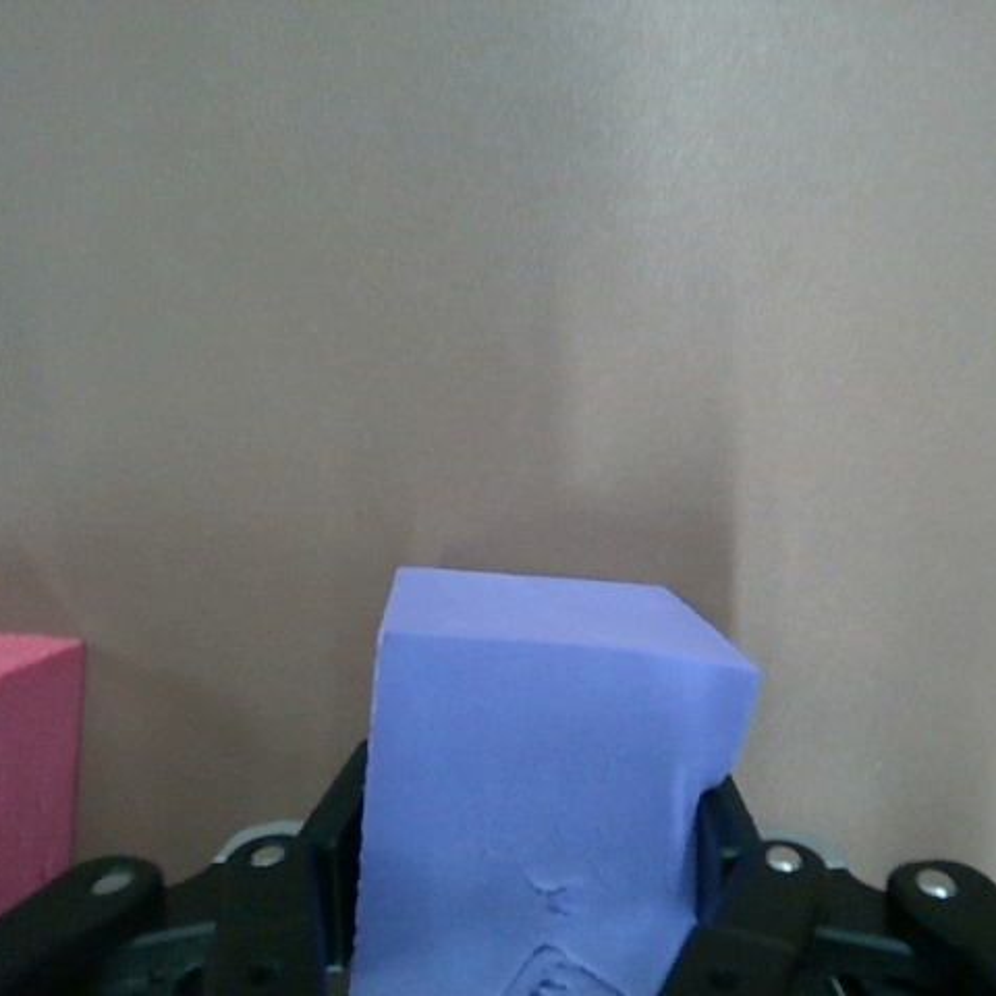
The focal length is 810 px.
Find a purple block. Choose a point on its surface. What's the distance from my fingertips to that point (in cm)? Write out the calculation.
Where the fingertips would meet: at (539, 811), depth ≈ 16.4 cm
Purple block: at (557, 716), depth ≈ 11.9 cm
Forward = object depth − fingertip depth = 11.9 − 16.4 = -4.5 cm
Right of the fingertips ≈ 0.6 cm
Down from the fingertips ≈ -3.1 cm
Distance = √(forward² + right² + down²) = √((-4.5)² + 0.6² + (-3.1)²) = 5.5 cm
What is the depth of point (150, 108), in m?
0.17
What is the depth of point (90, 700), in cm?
17.8
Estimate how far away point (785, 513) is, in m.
0.19
